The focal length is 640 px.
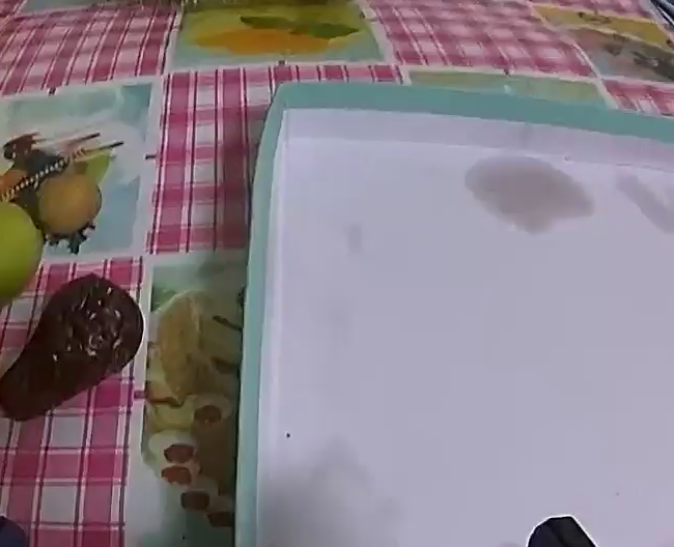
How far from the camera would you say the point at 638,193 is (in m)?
0.284

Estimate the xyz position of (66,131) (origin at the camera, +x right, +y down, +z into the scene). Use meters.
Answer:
(-0.132, -0.074, 0.290)

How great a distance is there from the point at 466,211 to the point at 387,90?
0.208ft

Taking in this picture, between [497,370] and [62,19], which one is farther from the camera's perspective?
[62,19]

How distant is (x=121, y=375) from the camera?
0.206 m

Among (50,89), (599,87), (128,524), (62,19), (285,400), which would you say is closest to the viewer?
(128,524)

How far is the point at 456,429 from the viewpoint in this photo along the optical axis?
19.8cm

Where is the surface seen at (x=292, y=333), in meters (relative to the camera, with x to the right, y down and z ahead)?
(-0.015, 0.020, 0.218)

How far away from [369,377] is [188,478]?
2.66 inches

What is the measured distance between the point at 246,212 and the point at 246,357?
0.096 meters

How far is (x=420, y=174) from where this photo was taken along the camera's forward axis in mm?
276

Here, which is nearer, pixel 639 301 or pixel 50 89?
pixel 639 301

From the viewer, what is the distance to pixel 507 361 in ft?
0.708

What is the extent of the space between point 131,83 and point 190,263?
130 mm

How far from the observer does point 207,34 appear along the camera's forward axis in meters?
0.346

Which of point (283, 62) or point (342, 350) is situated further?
point (283, 62)

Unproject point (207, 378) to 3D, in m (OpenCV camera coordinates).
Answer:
(-0.043, 0.035, 0.208)

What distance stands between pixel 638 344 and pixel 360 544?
0.133 m

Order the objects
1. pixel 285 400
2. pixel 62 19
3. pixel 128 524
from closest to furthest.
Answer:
pixel 128 524
pixel 285 400
pixel 62 19

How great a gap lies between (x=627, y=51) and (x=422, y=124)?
202 millimetres

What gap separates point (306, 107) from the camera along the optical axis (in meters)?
0.274

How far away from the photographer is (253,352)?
0.183 metres

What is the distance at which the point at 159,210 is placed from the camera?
25.8cm
